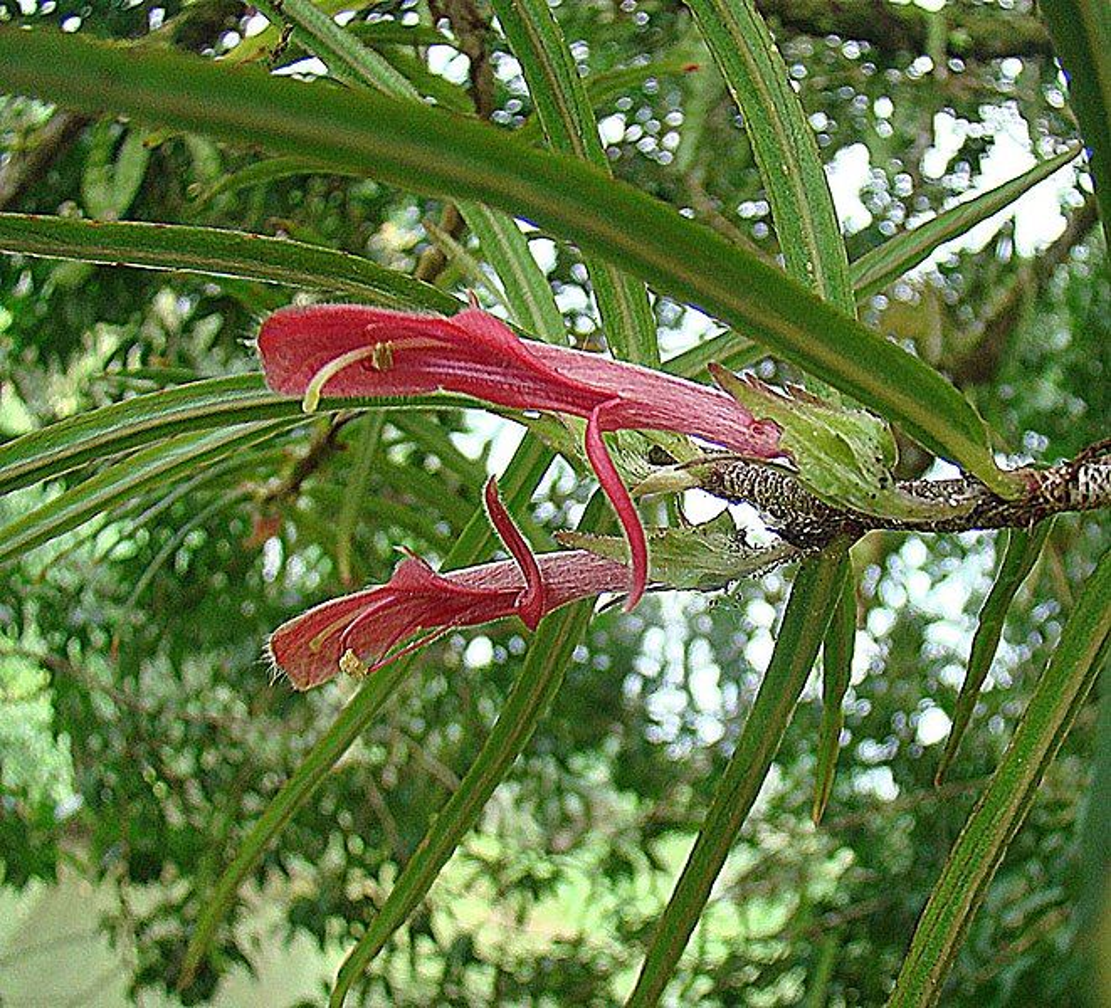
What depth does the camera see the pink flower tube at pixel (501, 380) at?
14.6 centimetres from the camera.
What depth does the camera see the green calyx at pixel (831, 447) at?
15.0 centimetres from the camera.
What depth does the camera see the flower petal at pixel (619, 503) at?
14.1 centimetres from the camera.
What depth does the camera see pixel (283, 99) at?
11.1 centimetres from the camera.
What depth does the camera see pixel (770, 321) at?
13.4 centimetres from the camera.
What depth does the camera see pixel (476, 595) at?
16.2 centimetres from the camera.
